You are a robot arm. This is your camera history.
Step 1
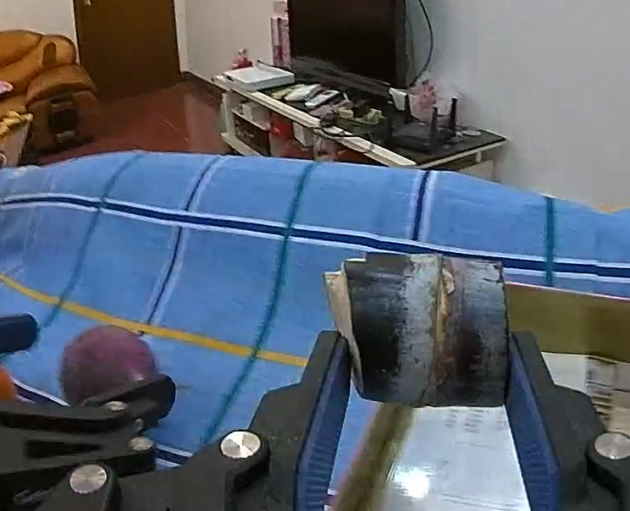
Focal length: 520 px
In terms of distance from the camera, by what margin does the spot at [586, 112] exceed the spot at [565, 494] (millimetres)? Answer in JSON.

{"value_mm": 1146}

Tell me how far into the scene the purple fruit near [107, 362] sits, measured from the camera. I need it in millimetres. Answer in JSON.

{"value_mm": 230}

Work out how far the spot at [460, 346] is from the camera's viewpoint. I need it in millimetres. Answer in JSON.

{"value_mm": 108}

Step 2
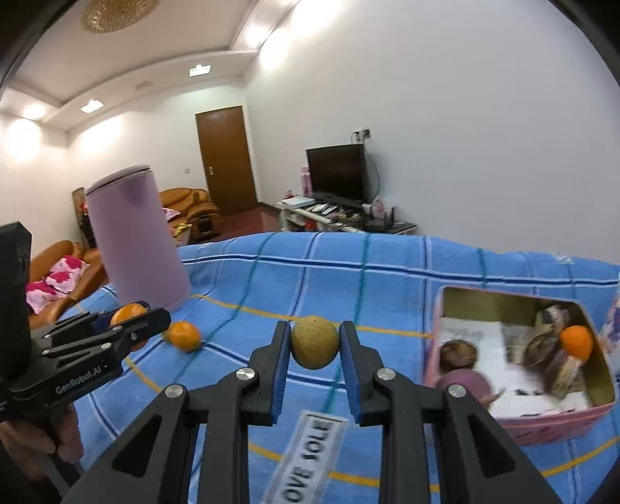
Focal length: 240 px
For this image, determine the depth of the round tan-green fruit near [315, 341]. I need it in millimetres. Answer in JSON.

{"value_mm": 111}

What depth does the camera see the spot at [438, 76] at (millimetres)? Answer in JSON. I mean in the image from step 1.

{"value_mm": 1662}

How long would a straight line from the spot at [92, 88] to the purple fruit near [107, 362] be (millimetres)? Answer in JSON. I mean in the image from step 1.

{"value_mm": 3340}

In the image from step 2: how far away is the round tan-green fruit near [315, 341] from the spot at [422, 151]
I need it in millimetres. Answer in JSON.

{"value_mm": 1492}

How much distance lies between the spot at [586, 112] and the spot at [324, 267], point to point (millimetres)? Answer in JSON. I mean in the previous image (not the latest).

{"value_mm": 1212}

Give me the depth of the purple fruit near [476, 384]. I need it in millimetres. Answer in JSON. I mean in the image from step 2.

{"value_mm": 116}

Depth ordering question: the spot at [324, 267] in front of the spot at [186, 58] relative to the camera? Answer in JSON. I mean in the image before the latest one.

{"value": true}

